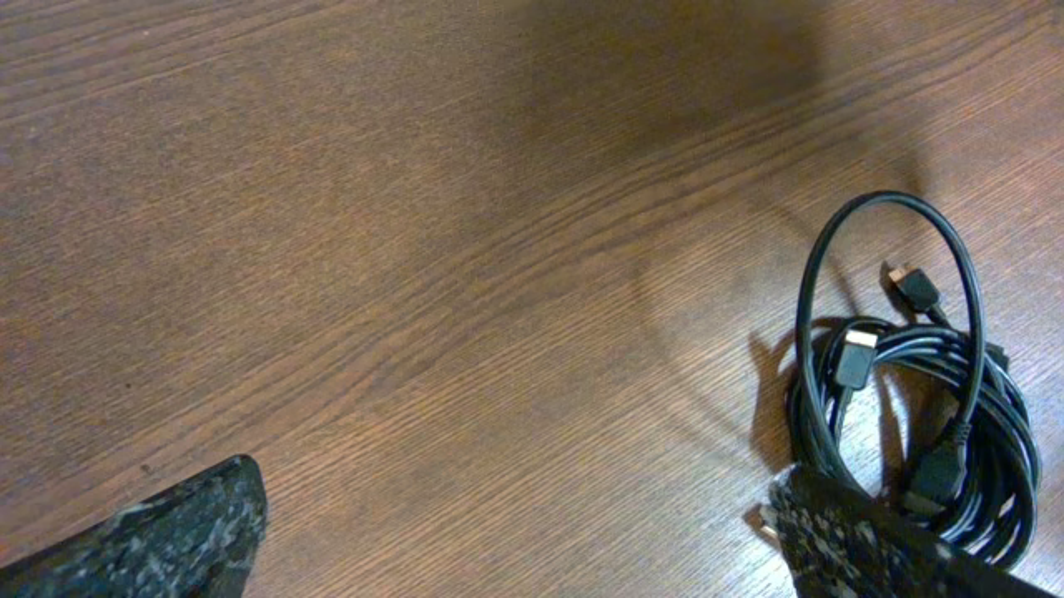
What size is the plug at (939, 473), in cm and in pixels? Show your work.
True span ≈ 5.0 cm
Endpoints: (920, 513), (965, 423)
Apparent span = √((965 − 920)² + (513 − 423)²) = 101 px
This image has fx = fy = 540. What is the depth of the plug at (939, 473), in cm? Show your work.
Distance from the camera = focal length × true span ÷ apparent span = 540 × 5.0 ÷ 101 = 26.7 cm
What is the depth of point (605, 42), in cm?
28.7
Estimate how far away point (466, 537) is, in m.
0.230
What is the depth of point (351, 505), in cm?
22.2
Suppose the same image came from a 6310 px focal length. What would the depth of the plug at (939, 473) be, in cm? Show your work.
Distance from the camera = focal length × true span ÷ apparent span = 6310 × 5.0 ÷ 101 = 312.4 cm
